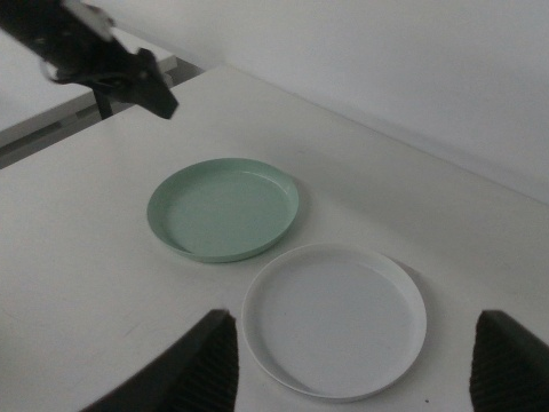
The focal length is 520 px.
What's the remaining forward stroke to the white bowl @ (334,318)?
0.368 meters.
